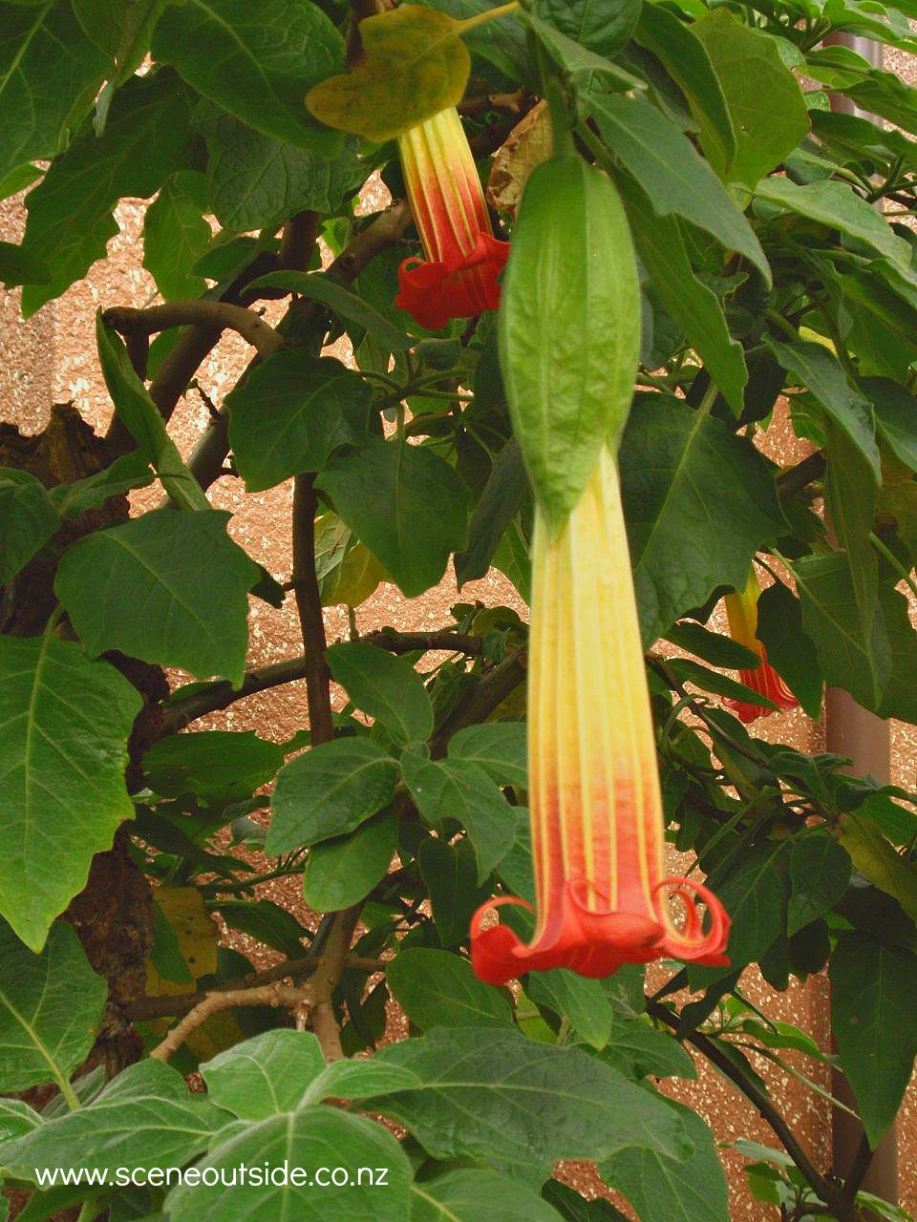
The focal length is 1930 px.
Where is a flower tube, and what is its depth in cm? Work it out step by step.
Location: (592, 770)
Endpoints: (603, 451), (603, 976)
Size in the image = 976 - 451 = 525 px
Actual size ≈ 12.2 cm
Distance from the camera = focal length * actual size / size in the image = 1930 * 12.2 / 525 = 44.8 cm
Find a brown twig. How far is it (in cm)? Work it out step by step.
Location: (199, 319)
Endpoints: (104, 312), (282, 336)
Size in the image = sqrt((282 - 104)^2 + (336 - 312)^2) = 180 px
Actual size ≈ 6.3 cm
Distance from the camera = focal length * actual size / size in the image = 1930 * 6.3 / 180 = 67.5 cm
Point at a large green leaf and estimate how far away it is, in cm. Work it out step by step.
Location: (522, 1103)
Endpoints: (366, 1100), (684, 1129)
Size in the image = sqrt((684 - 366)^2 + (1129 - 1100)^2) = 319 px
Actual size ≈ 8.6 cm
Distance from the camera = focal length * actual size / size in the image = 1930 * 8.6 / 319 = 52.0 cm
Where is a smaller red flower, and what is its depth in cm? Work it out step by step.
Location: (446, 227)
Endpoints: (437, 115), (457, 315)
Size in the image = sqrt((457 - 437)^2 + (315 - 115)^2) = 201 px
Actual size ≈ 6.6 cm
Distance from the camera = focal length * actual size / size in the image = 1930 * 6.6 / 201 = 63.4 cm
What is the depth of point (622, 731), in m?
0.451
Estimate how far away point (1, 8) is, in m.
0.526
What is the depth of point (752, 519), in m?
0.614
